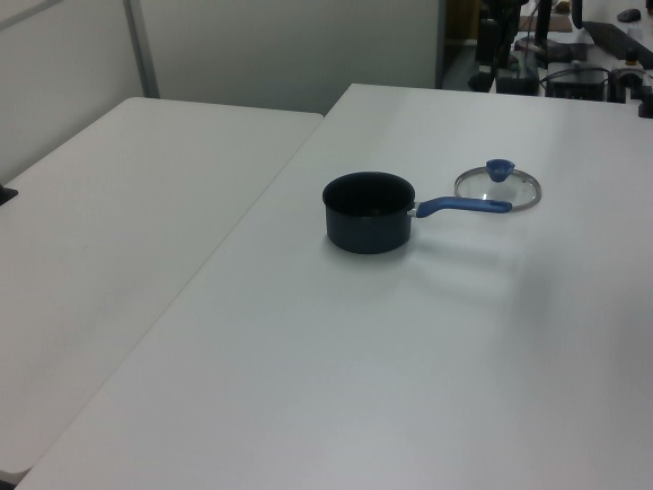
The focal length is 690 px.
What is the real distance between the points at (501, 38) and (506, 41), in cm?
8.4
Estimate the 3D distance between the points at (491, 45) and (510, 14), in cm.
8.4
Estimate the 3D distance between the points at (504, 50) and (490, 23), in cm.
13.1
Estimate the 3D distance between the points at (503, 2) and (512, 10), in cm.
6.4
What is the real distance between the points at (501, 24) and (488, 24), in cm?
3.2
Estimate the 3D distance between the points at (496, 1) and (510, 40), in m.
0.108
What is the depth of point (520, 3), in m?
0.982
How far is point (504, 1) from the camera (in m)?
0.977
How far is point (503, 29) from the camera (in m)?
1.009
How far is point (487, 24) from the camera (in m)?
0.975
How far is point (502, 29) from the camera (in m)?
1.008
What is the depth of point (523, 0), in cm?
98.2
